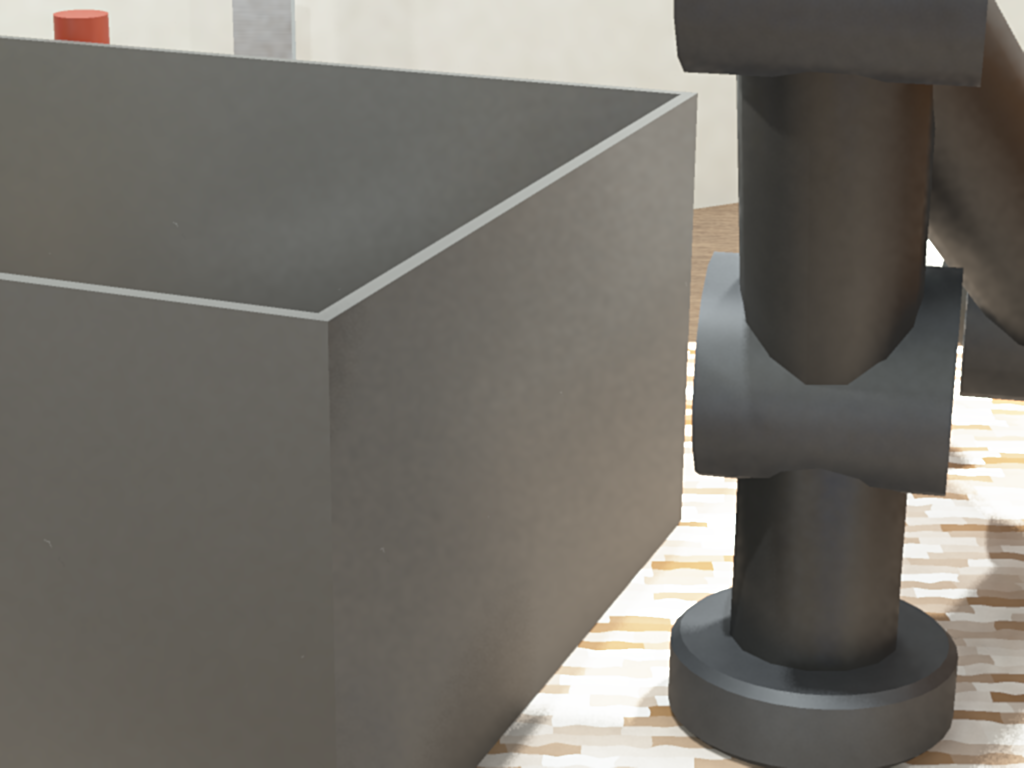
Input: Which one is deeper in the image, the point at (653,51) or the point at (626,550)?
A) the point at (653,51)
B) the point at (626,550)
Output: A
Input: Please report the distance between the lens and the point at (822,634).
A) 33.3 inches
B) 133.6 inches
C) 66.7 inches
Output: A
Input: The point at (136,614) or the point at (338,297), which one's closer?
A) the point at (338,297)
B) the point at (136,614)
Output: B
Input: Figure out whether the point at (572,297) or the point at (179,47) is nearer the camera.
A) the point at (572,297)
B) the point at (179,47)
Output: A
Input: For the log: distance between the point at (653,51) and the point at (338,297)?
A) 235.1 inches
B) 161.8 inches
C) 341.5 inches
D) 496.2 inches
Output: B
